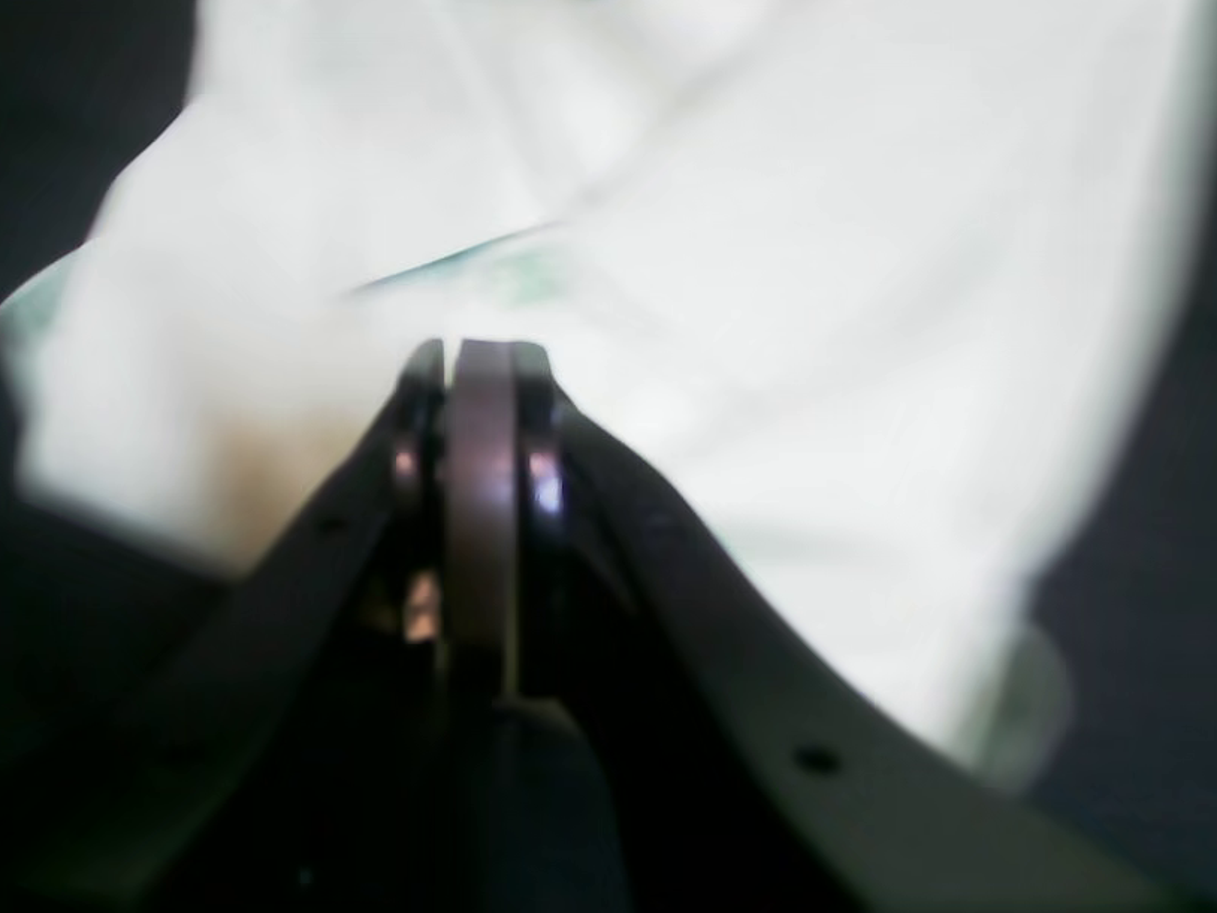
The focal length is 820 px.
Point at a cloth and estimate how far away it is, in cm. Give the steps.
Pixel: (794, 175)
Edge pixels: (183, 113), (1154, 360)
Apparent span = √((1154 − 183)² + (360 − 113)²) = 1002 px
Real span ≈ 25.4 cm
Depth = focal length × real span ÷ apparent span = 820 × 25.4 ÷ 1002 = 20.8 cm
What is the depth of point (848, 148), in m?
0.186
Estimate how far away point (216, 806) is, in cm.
5.2
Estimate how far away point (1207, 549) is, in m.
0.154
